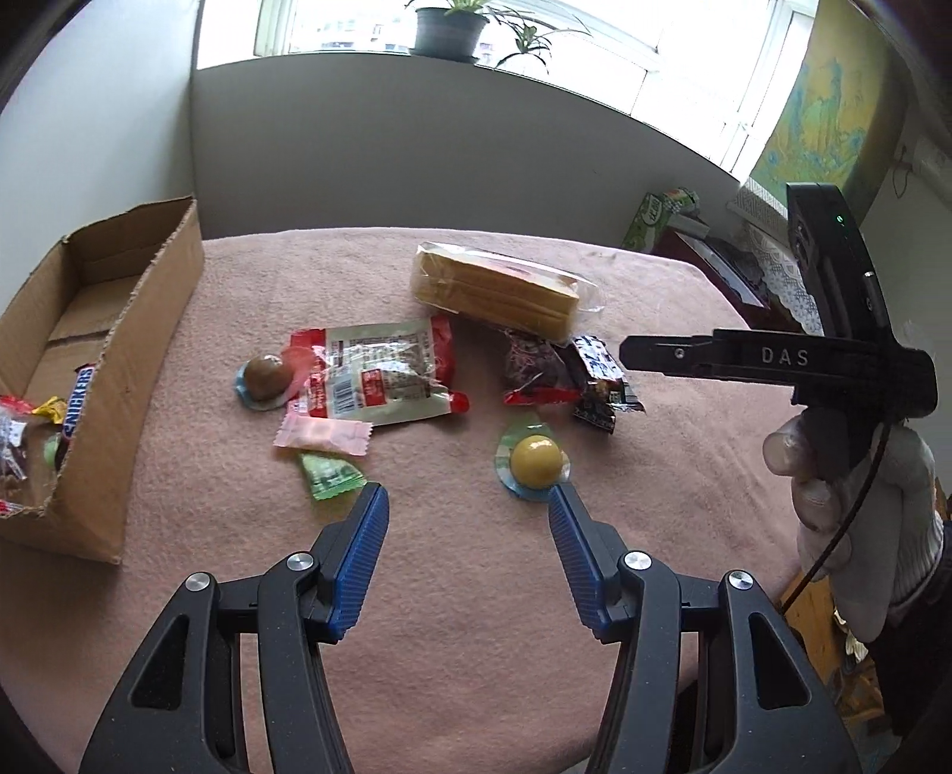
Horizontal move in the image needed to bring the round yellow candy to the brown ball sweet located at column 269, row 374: left.
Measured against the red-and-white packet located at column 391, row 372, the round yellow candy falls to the right in the image.
